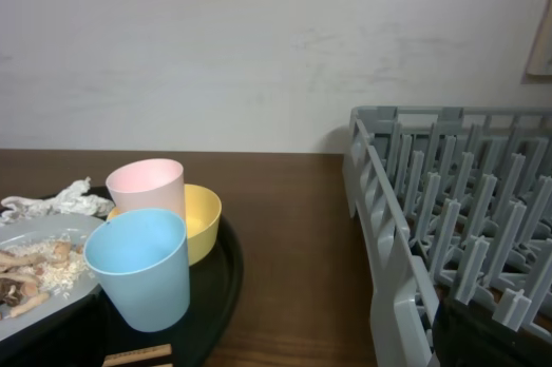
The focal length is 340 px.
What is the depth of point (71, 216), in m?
0.41
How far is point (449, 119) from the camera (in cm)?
50.3
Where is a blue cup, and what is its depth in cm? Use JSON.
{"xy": [135, 246], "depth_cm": 30.2}
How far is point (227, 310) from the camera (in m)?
0.28
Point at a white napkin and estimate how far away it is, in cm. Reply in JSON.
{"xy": [69, 201], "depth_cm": 43.4}
